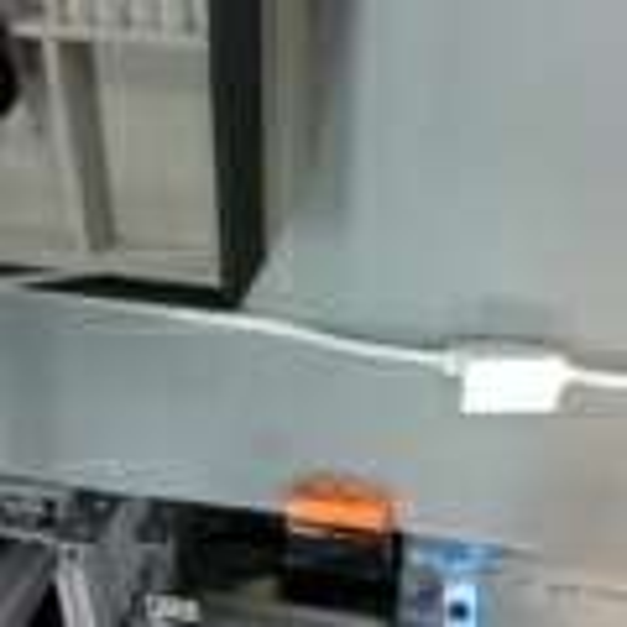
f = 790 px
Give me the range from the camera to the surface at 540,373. 0.360 m
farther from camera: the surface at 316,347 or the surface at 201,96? the surface at 316,347
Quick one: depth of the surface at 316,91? 0.348 m
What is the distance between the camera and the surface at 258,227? 0.289 m
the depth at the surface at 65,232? 0.306 m
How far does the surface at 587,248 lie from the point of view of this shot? 0.358 m
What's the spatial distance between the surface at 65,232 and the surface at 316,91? 0.124 m
